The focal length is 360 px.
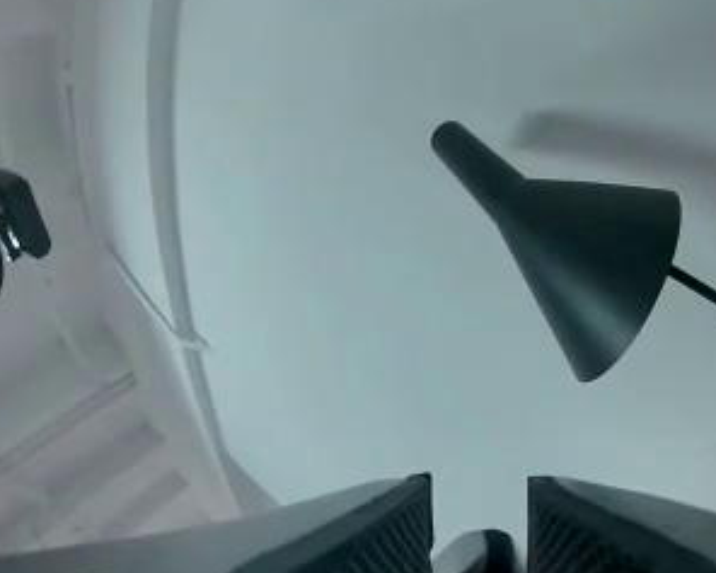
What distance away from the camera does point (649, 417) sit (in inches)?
13.97

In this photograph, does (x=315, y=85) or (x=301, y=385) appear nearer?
(x=315, y=85)

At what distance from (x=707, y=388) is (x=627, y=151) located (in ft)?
0.986

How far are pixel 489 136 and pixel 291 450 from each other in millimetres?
1185

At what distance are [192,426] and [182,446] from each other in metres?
1.001

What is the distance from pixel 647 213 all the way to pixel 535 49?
10.56 inches

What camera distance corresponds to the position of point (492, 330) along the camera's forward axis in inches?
18.90

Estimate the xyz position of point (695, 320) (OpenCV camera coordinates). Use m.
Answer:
(0.358, 0.036, 0.282)

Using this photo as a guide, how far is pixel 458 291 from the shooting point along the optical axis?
1.624ft

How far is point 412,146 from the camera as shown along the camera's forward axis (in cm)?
46.2

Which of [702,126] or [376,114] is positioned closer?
[702,126]

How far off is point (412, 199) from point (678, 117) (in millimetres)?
337

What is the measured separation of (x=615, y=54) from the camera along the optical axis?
25.6 cm

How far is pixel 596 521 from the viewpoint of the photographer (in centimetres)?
6.2

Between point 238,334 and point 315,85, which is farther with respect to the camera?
point 238,334

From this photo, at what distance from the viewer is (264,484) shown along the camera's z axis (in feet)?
5.756

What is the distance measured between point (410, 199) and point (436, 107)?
129 mm

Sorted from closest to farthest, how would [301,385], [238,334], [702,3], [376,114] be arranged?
[702,3] < [376,114] < [301,385] < [238,334]

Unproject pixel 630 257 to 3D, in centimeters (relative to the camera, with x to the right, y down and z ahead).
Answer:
(12.9, -1.5, 14.3)

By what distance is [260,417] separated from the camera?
50.47 inches

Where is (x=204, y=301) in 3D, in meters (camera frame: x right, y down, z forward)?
(-0.480, 0.043, 1.167)

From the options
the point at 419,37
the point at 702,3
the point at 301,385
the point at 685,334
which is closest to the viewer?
the point at 702,3

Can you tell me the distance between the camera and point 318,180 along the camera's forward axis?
2.001 ft
